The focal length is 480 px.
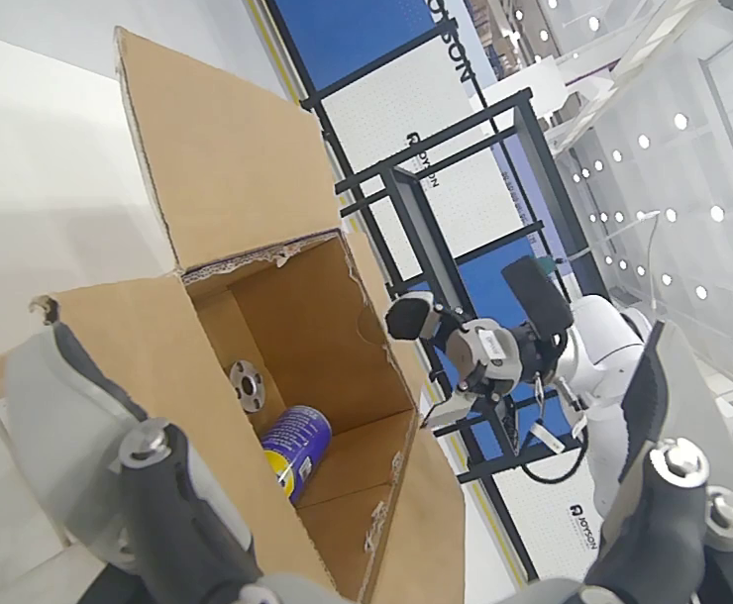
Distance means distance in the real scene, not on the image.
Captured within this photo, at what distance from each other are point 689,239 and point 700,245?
162 mm

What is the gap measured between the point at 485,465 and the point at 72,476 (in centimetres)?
116.5

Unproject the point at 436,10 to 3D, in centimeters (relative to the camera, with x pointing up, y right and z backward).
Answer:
(189.3, 44.7, -301.7)

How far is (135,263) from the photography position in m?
0.462

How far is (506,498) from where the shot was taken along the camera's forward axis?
3.088 meters

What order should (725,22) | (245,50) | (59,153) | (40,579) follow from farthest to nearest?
(725,22) → (245,50) → (59,153) → (40,579)

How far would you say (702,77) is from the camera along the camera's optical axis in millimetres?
4381

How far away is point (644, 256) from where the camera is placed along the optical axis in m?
6.003

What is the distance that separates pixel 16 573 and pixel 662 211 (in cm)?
692.9

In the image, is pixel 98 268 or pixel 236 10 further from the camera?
pixel 236 10

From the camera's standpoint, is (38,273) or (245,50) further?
(245,50)

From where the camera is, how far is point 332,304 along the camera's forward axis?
0.502 metres

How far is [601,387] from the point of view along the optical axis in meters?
0.467

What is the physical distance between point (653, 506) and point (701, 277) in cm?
701.6

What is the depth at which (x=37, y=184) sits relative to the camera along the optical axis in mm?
398

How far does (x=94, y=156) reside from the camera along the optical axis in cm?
47.1

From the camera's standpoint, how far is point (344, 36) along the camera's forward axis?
10.535ft

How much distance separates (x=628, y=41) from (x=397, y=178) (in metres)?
5.020

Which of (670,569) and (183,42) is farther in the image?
(183,42)

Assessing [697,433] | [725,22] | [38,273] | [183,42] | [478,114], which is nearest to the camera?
[697,433]

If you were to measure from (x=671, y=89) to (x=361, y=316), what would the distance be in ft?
19.892

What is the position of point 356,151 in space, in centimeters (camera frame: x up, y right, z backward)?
(104.6, -7.1, -332.3)

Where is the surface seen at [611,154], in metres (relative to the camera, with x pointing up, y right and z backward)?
(1.998, 3.301, -6.053)
